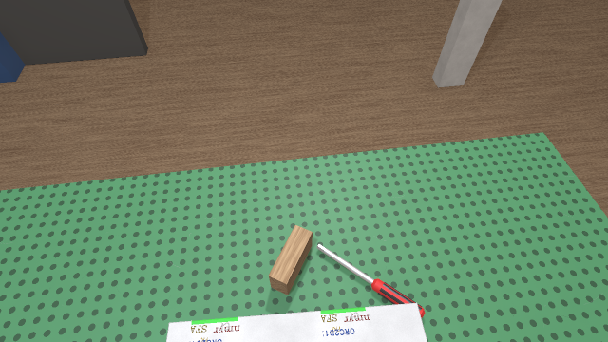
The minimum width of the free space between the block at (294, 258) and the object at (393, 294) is 7 millimeters.
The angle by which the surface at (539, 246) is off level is 0°.
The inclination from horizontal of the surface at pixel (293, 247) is 0°.
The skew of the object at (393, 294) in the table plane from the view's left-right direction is 36°.
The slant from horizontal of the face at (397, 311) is 0°.
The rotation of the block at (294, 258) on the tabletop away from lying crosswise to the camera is 65°.
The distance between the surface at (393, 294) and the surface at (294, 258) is 109 millimeters.
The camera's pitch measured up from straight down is 37°.
